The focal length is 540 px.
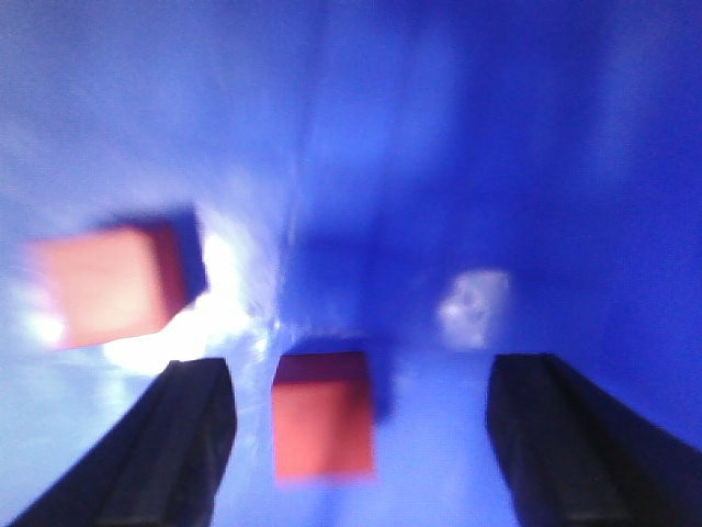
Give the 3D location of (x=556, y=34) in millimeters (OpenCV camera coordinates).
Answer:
(86, -88, 228)

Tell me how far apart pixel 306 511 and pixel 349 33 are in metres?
0.21

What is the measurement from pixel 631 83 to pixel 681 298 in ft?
0.32

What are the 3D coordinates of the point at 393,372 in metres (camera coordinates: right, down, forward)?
(0.019, 0.057, 0.243)

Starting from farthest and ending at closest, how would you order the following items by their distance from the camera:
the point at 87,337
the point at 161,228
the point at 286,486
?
the point at 286,486 → the point at 161,228 → the point at 87,337

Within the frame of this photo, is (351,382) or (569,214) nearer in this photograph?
(351,382)

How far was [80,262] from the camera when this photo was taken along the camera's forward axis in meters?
0.19

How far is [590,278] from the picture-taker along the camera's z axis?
0.24 meters

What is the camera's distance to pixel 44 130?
22.1cm

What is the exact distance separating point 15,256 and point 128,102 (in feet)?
0.26

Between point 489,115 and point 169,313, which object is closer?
point 169,313

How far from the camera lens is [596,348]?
243 mm

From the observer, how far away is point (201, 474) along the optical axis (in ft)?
0.30

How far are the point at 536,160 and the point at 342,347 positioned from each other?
0.12 m

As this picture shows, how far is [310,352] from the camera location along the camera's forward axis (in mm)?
240

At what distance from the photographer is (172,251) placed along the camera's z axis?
22.0 cm

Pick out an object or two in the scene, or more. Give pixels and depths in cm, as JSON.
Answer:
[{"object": "red cube", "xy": [320, 422], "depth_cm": 20.2}]

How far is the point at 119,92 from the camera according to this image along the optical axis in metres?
0.22
